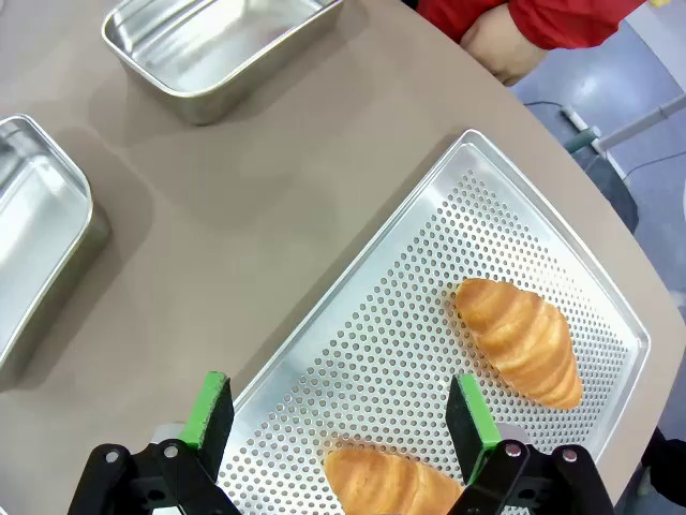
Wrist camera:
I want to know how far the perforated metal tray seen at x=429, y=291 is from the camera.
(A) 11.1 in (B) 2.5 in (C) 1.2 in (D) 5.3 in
(A) 11.1 in
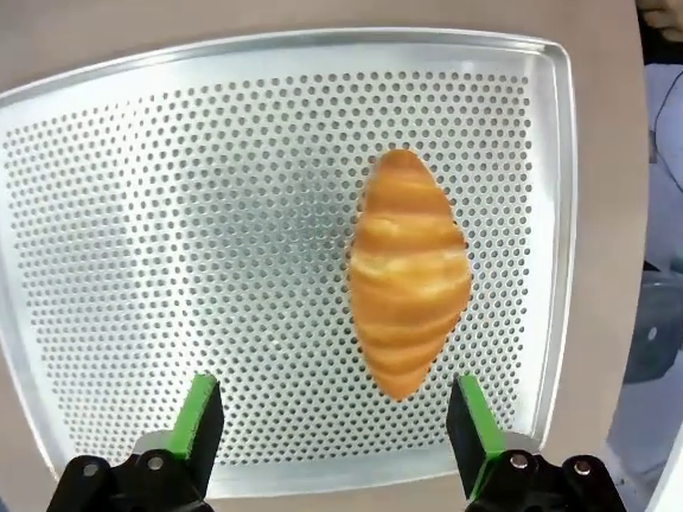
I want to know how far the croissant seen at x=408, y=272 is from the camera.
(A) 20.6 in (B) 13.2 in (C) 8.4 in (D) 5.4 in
(C) 8.4 in
